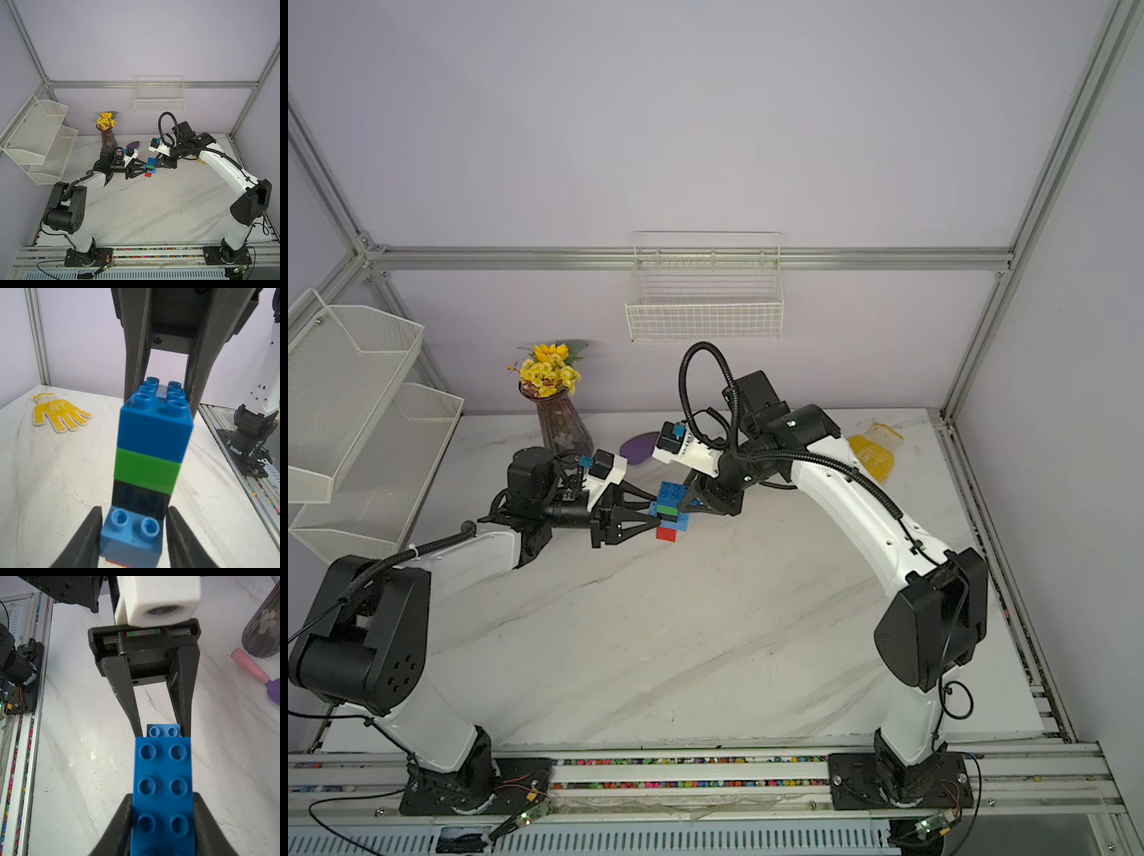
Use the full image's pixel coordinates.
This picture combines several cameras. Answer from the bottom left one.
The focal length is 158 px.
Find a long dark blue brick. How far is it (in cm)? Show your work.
Position in the image: (162, 784)
Edge pixels: (133, 790), (192, 790)
Size in pixels = 192 - 133 = 59 px
True size ~ 2.9 cm
Depth = focal length * true size / size in pixels = 158 * 2.9 / 59 = 7.8 cm
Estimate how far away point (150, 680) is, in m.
0.175
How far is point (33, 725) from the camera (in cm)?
38.1
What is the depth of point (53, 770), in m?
0.339
